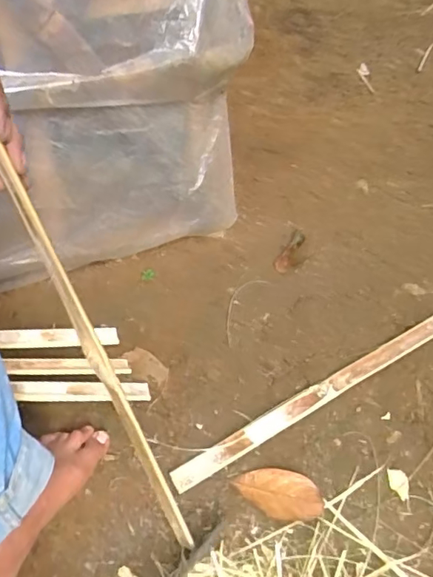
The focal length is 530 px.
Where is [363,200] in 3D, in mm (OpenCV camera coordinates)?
(280, -169, 1019)

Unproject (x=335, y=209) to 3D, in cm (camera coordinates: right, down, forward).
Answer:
(22.3, -14.7, 99.4)

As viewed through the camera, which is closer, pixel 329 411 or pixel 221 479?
pixel 221 479

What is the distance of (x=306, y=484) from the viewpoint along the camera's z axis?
63.1cm

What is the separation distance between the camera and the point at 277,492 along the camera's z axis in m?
0.625

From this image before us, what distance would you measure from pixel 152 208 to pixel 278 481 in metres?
0.430

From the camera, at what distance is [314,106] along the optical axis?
4.141ft

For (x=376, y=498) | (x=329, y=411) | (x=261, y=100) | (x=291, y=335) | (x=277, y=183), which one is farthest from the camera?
(x=261, y=100)

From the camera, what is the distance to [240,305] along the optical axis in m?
0.823

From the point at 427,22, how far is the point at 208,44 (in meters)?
1.246

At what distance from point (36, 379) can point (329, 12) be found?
1480mm

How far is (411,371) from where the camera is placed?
0.753 metres

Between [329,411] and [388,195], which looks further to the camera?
[388,195]

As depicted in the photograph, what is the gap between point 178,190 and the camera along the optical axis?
79.9 cm

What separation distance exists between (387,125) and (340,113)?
0.109m

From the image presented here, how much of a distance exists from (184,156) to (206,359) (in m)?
0.299

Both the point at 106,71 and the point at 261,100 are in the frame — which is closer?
the point at 106,71

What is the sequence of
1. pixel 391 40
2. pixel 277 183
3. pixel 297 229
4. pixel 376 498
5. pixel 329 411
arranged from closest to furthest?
pixel 376 498, pixel 329 411, pixel 297 229, pixel 277 183, pixel 391 40

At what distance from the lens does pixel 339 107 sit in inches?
49.58

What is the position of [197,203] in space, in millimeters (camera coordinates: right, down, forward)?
(-30, -135, 845)

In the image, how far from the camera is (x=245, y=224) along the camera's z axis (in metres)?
0.952

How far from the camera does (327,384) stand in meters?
0.718

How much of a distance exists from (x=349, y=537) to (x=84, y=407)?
354 mm
